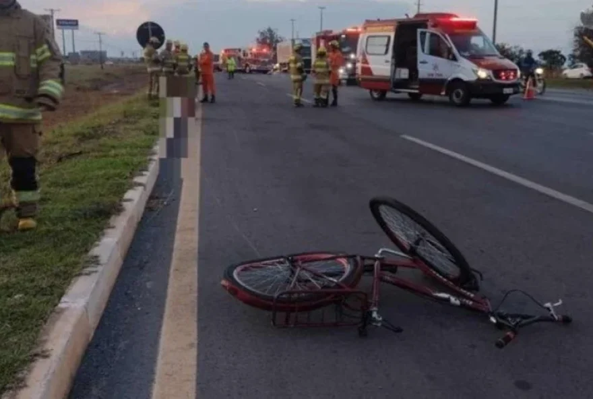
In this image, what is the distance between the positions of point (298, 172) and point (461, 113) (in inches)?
391

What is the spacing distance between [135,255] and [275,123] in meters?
9.93

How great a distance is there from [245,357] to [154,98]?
57.4 ft

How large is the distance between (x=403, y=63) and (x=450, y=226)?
1677cm

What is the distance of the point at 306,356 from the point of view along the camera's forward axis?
11.5 feet

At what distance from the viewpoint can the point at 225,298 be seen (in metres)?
4.29

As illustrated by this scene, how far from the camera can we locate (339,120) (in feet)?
51.6

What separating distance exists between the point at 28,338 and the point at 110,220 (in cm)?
217

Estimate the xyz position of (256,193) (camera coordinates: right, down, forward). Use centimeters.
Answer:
(-41, -6, 740)

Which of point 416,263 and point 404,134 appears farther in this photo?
point 404,134

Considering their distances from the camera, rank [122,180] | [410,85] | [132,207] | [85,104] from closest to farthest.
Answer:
1. [132,207]
2. [122,180]
3. [410,85]
4. [85,104]

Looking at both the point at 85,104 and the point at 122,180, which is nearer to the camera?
the point at 122,180

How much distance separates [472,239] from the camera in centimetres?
560

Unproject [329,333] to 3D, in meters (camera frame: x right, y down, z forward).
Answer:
(0.17, 0.69, 3.79)

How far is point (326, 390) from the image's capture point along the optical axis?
3184 millimetres

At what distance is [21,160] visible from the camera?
537cm

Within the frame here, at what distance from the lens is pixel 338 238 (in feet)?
18.4

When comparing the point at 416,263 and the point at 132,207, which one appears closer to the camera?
the point at 416,263

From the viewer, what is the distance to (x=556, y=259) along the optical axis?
5.05m

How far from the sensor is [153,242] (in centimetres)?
550

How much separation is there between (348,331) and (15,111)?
2.95m

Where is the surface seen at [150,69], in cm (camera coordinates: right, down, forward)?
(-389, -348, 1950)

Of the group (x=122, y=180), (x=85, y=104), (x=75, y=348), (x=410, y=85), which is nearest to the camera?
(x=75, y=348)
